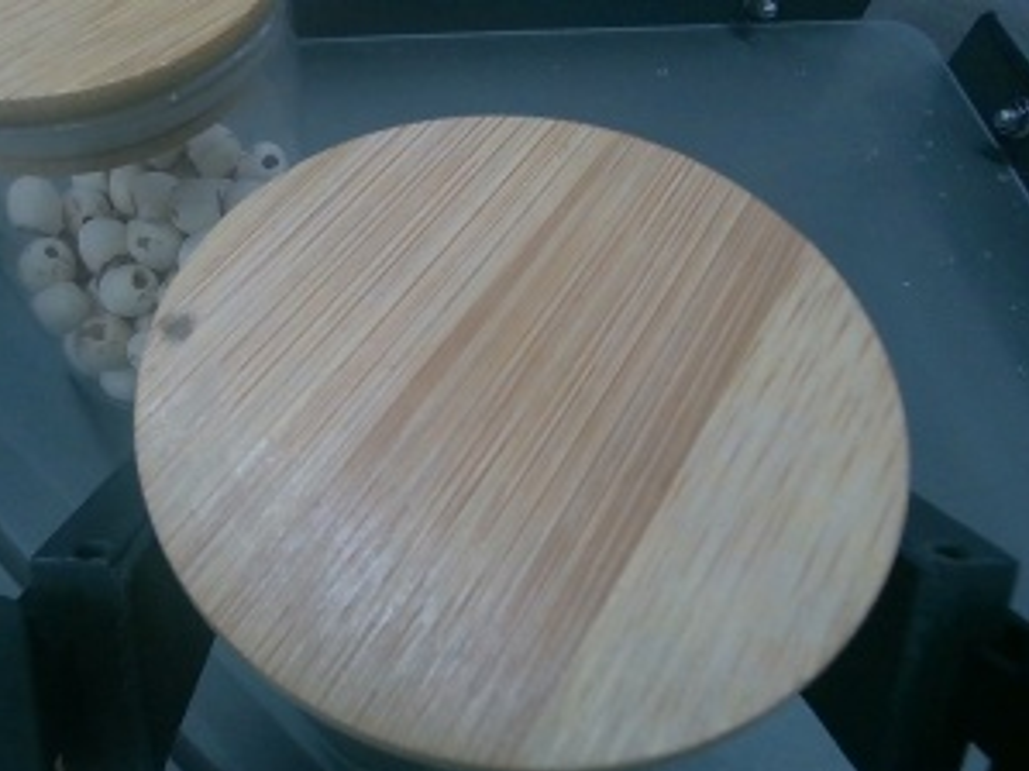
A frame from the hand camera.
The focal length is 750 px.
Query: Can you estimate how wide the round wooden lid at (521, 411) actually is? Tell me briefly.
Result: 0.054 metres wide.
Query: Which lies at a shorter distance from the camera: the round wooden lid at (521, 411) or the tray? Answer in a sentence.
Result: The closer one is the round wooden lid.
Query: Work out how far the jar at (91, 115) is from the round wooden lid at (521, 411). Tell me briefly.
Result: Around 0.069 metres.
